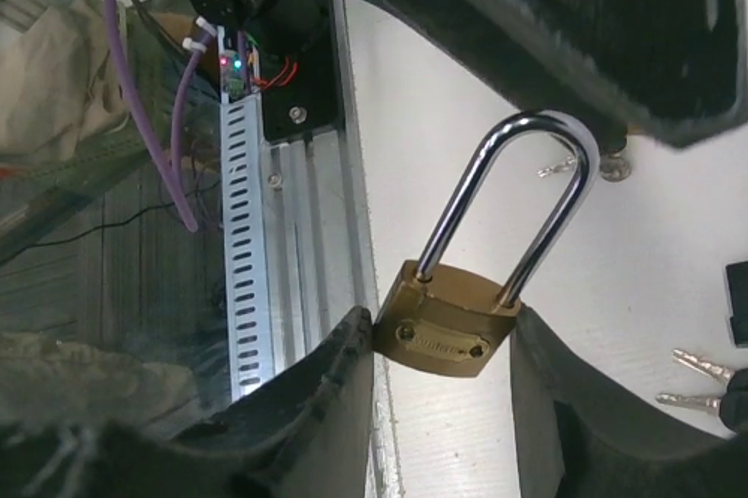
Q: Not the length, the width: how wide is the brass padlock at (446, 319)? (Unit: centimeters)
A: 2.5 cm.
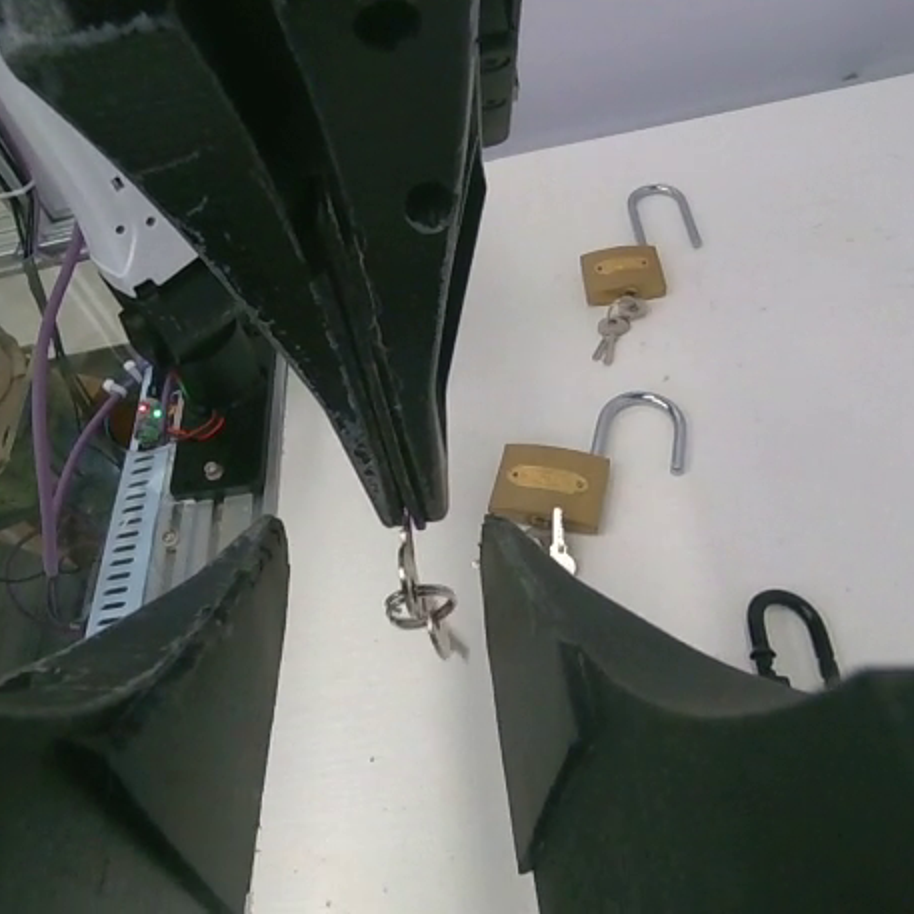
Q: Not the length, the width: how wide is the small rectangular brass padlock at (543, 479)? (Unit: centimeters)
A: 6.4 cm.
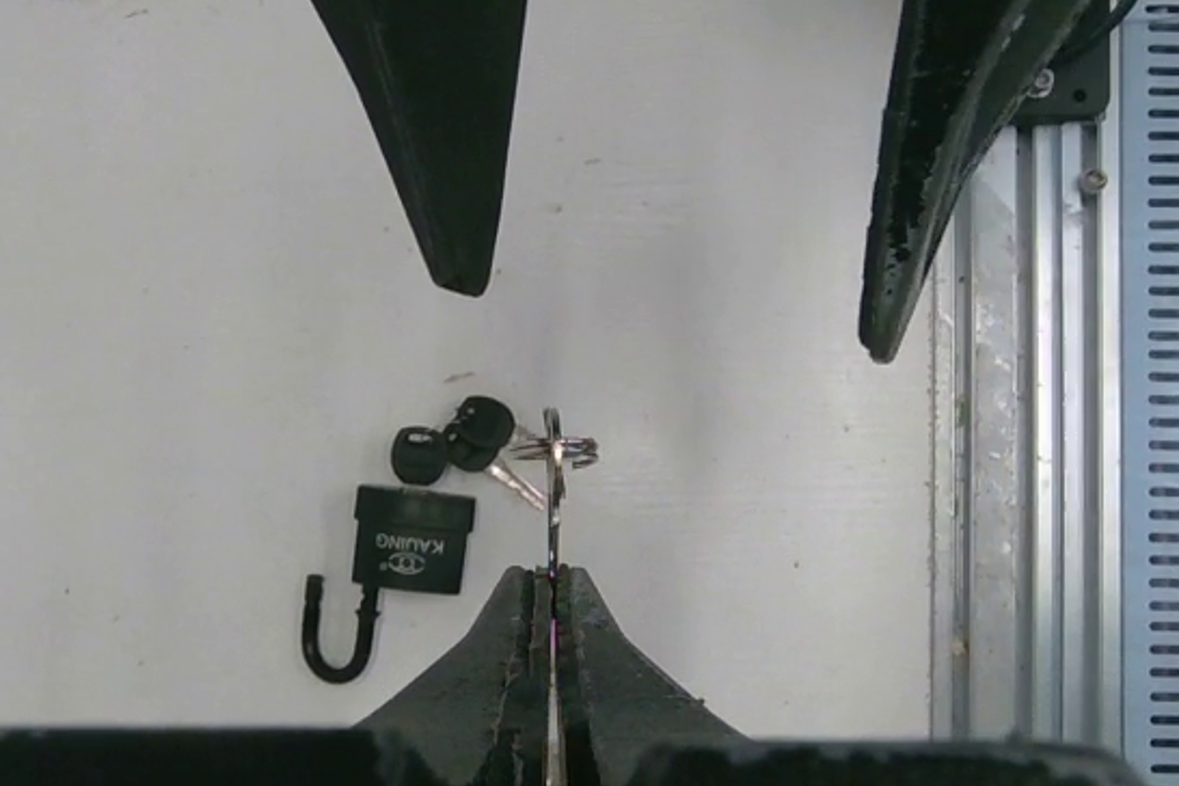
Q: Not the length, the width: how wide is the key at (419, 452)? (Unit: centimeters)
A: 2.6 cm.
